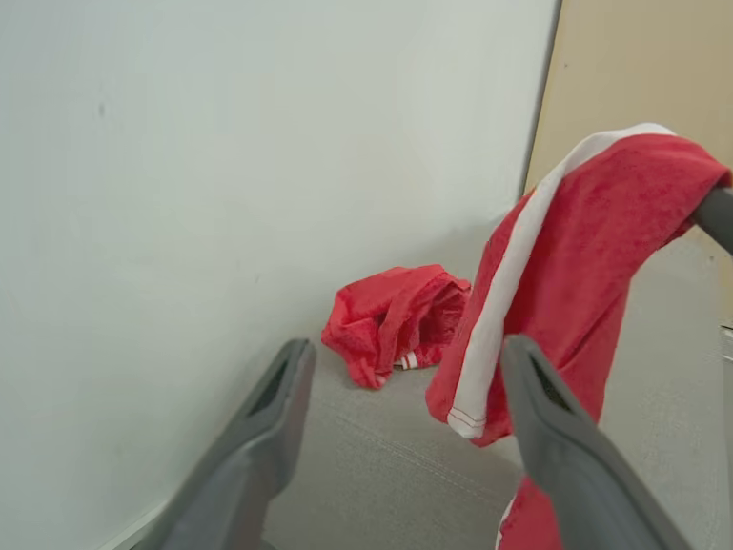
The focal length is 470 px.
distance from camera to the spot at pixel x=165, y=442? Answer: approximately 659 millimeters
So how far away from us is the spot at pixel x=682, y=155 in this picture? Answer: approximately 206 millimeters
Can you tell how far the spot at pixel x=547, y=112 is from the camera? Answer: approximately 1449 millimeters
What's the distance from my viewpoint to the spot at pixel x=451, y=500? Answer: approximately 419 millimeters
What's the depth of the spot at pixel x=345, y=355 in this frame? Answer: approximately 530 millimeters
